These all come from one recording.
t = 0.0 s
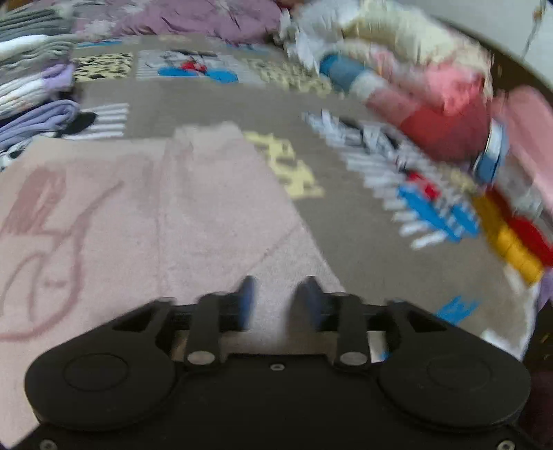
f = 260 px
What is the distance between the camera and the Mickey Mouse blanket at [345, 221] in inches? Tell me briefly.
Roughly 10.4 inches.
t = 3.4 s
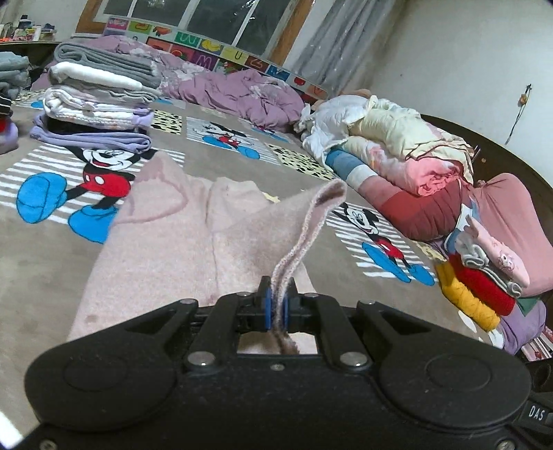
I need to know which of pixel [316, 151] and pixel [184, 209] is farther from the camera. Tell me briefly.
Pixel [316, 151] is farther.
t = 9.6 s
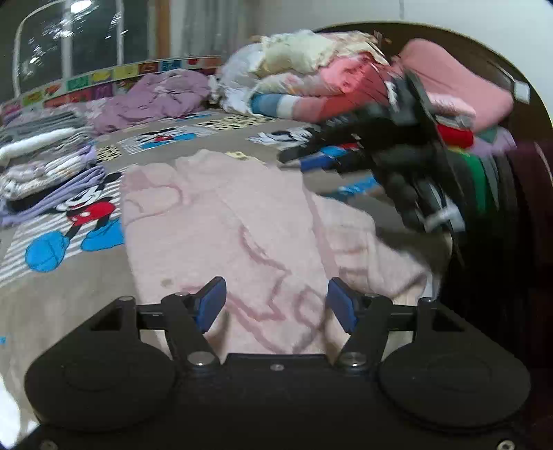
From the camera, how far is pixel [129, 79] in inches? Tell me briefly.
51.8 inches from the camera.
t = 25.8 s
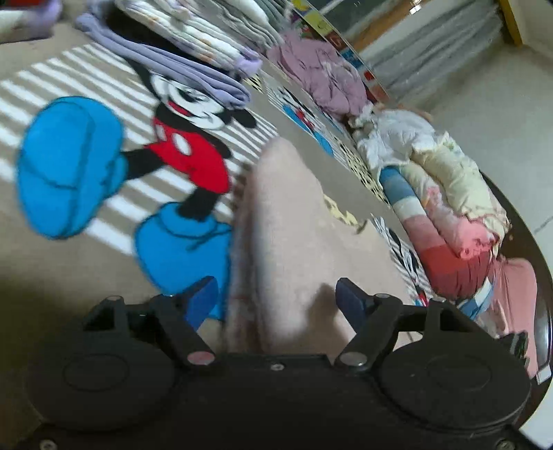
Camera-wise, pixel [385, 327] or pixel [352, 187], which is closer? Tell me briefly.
Pixel [385, 327] is closest.
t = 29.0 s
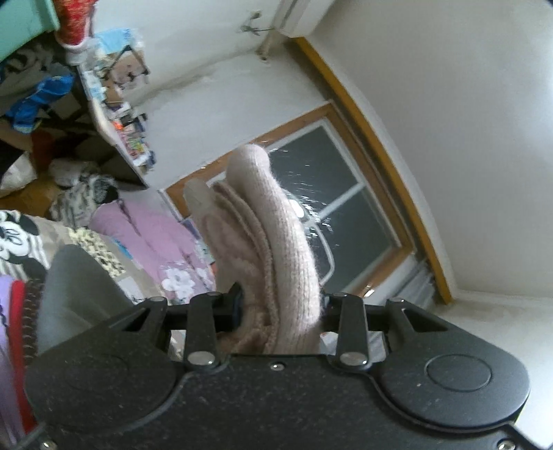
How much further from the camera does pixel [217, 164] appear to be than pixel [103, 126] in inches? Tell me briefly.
Depth difference is 41.5 inches.
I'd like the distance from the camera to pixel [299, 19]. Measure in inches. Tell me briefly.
It's about 56.1 inches away.
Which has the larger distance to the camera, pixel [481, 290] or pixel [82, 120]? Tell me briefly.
Pixel [481, 290], I'd say.
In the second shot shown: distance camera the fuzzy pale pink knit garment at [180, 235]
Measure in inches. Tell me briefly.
That's 9.8 inches.
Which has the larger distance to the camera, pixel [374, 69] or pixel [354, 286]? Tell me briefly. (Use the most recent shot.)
I think pixel [354, 286].
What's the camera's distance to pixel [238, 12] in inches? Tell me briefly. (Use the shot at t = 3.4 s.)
Maybe 50.3 inches.
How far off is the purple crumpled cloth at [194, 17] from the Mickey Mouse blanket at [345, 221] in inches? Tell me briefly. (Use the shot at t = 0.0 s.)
Somewhere around 49.3 inches.
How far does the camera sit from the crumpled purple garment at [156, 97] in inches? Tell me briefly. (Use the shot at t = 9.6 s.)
About 51.4 inches from the camera.
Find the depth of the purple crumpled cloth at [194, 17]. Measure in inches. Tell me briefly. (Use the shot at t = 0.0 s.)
About 34.9 inches from the camera.
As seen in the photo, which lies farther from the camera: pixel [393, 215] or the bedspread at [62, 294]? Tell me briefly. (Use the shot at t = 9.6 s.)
Pixel [393, 215] lies farther out.
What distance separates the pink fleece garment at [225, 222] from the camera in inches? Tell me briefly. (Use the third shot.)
I'd say 10.2 inches.
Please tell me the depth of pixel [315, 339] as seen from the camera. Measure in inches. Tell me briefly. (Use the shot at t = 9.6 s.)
Looks like 6.6 inches.
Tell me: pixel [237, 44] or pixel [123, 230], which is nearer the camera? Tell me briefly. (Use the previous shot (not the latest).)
That would be pixel [123, 230].
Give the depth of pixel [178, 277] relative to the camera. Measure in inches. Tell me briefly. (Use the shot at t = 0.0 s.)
5.5 inches.
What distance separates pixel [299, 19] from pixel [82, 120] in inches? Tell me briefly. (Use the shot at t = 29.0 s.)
approx 63.4 inches
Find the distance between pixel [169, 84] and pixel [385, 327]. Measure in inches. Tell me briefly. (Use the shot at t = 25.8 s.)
The distance is about 11.8 inches.
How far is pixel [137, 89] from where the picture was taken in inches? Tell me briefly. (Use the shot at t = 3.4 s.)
About 15.6 inches.
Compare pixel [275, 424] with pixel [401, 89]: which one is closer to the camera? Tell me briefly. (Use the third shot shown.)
Pixel [275, 424].
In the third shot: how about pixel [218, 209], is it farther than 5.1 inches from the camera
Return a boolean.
true
